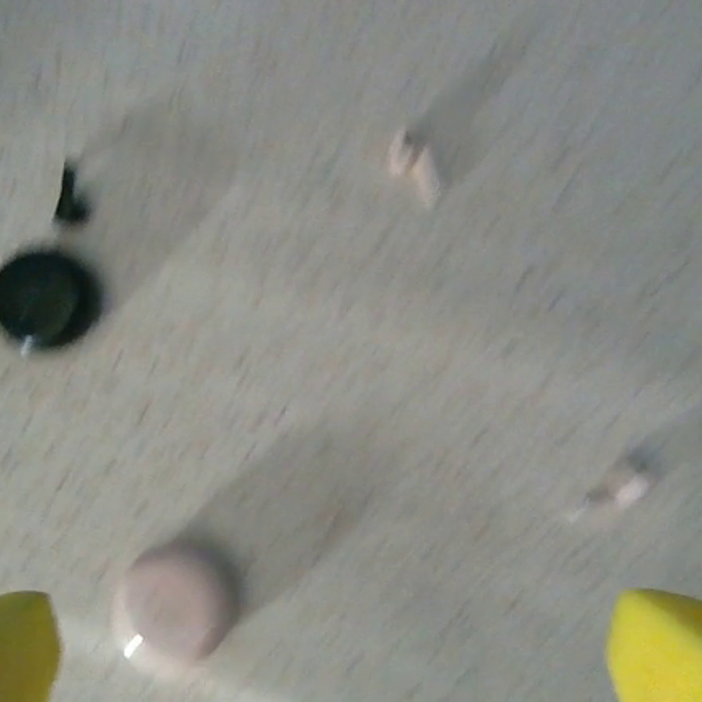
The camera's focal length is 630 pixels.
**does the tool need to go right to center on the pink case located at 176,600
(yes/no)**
No.

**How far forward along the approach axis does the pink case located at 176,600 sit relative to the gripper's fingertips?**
Approx. 5.2 inches.

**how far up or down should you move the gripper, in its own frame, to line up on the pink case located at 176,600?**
Down 5.0 inches.

